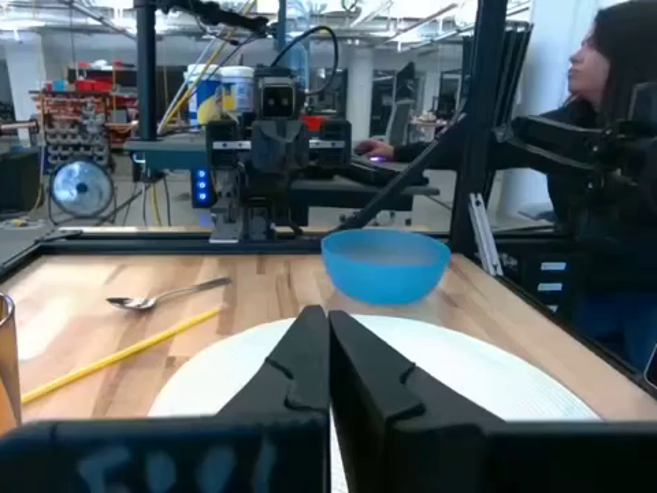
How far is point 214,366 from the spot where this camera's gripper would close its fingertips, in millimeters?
353

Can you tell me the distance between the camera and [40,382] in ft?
1.280

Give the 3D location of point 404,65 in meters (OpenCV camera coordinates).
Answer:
(0.754, -1.828, 4.564)

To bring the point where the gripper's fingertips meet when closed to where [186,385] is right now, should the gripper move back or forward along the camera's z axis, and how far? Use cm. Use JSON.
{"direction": "forward", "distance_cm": 28.6}

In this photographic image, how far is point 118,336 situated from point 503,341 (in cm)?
43.1

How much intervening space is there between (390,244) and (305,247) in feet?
0.545

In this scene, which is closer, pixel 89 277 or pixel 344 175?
pixel 89 277

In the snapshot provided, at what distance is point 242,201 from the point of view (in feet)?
2.455

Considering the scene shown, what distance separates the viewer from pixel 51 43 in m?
4.366

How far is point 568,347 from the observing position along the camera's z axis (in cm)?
50.9

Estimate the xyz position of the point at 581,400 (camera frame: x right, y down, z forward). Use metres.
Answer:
(0.225, 0.138, 0.413)

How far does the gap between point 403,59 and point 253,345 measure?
469.7 centimetres

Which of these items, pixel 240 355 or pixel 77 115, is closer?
pixel 240 355

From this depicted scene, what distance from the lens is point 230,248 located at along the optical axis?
2.531 feet

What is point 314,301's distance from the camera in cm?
58.5

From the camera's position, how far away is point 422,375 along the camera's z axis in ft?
0.239

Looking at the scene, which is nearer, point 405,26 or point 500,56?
point 500,56

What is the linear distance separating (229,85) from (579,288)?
39.97 inches

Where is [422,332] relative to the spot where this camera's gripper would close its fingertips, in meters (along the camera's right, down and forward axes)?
(0.105, 0.078, 0.407)

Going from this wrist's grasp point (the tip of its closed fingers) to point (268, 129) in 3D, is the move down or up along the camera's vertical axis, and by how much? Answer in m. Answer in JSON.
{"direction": "up", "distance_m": 0.162}

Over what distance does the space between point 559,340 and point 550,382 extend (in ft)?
0.343

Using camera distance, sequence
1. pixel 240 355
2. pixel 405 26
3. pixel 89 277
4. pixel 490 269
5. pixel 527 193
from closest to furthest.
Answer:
pixel 240 355 < pixel 89 277 < pixel 490 269 < pixel 527 193 < pixel 405 26

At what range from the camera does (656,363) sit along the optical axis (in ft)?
1.380

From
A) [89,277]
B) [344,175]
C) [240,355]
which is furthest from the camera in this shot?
[344,175]

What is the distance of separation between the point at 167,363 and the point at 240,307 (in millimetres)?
144

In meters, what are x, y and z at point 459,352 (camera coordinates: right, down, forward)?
(0.136, 0.112, 0.479)

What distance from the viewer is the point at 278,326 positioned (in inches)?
20.14
